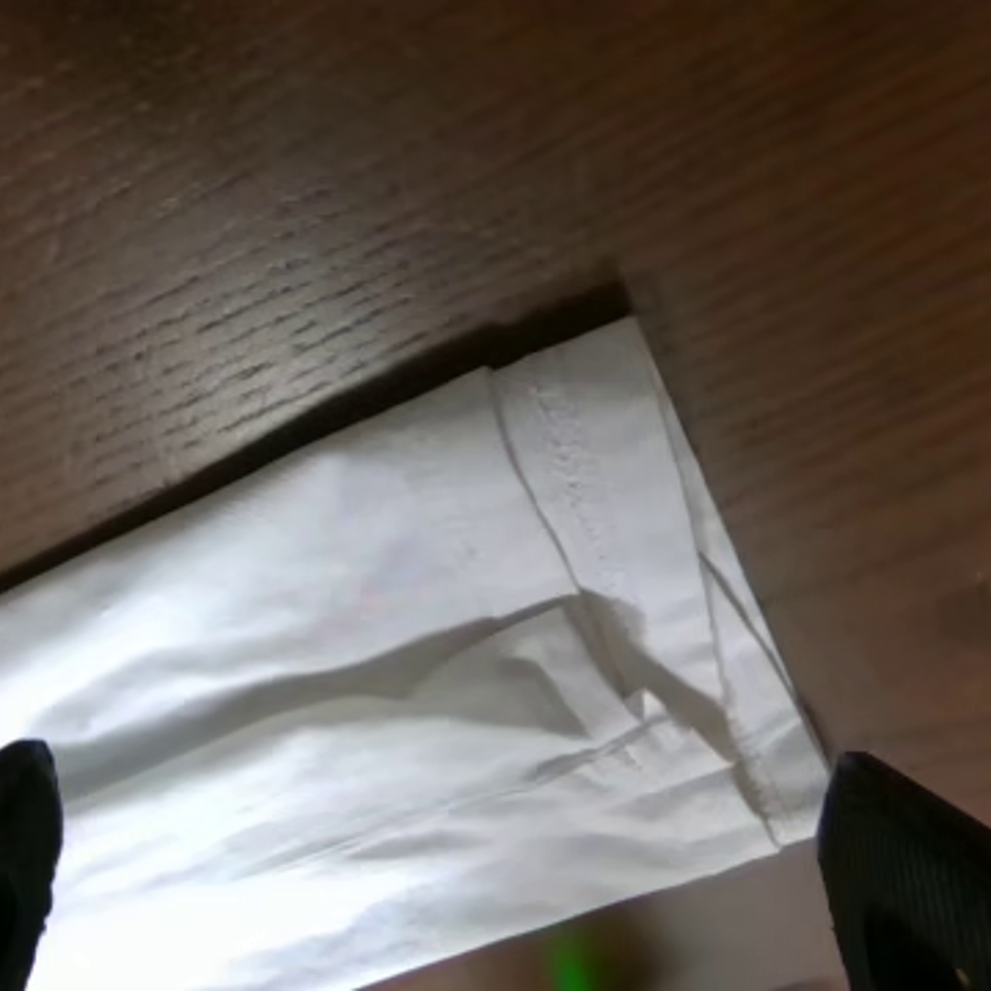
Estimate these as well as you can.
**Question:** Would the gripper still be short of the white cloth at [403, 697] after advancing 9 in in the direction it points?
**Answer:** no

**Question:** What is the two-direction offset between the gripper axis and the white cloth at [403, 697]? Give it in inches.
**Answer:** left 0.4, down 2.2

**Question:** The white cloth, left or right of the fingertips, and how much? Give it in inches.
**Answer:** left 0.4

